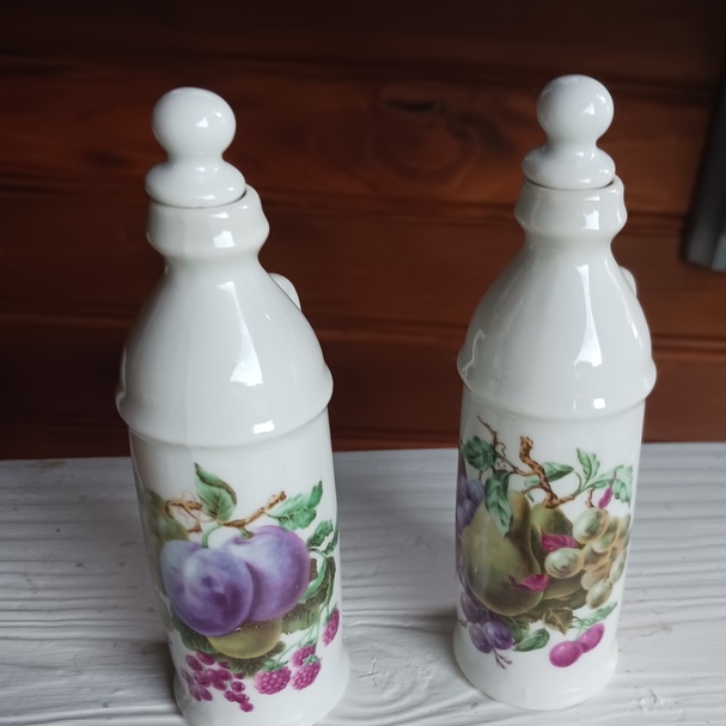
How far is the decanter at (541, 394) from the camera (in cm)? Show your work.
Endpoints: (561, 78), (549, 709)
True span: about 23.9 cm
Apparent span = sqrt((561 - 549)^2 + (709 - 78)^2) = 631 px
Focal length: about 950 px
Distance from the camera = focal length * true span / apparent span = 950 * 23.9 / 631 = 36.0 cm
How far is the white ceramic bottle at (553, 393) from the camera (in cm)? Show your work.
Endpoints: (561, 77), (549, 709)
True span: about 24.0 cm
Apparent span = sqrt((561 - 549)^2 + (709 - 77)^2) = 632 px
Distance from the camera = focal length * true span / apparent span = 950 * 24.0 / 632 = 36.1 cm
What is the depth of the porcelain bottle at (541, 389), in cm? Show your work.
Endpoints: (561, 78), (549, 708)
True span: about 23.9 cm
Apparent span = sqrt((561 - 549)^2 + (708 - 78)^2) = 630 px
Distance from the camera = focal length * true span / apparent span = 950 * 23.9 / 630 = 36.0 cm
